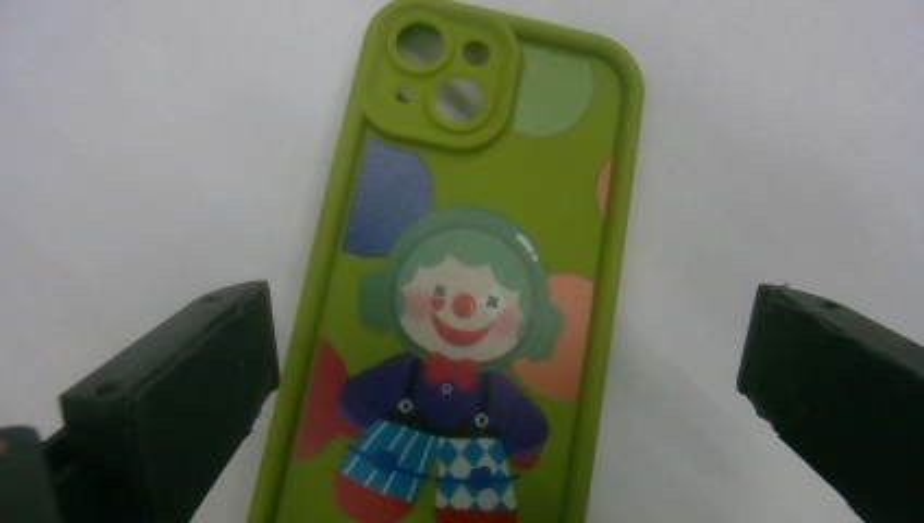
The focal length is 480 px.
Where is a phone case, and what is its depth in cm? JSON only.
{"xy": [434, 430], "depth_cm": 11.2}
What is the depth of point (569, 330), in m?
0.12
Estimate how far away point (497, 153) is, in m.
0.12
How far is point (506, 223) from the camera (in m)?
0.12
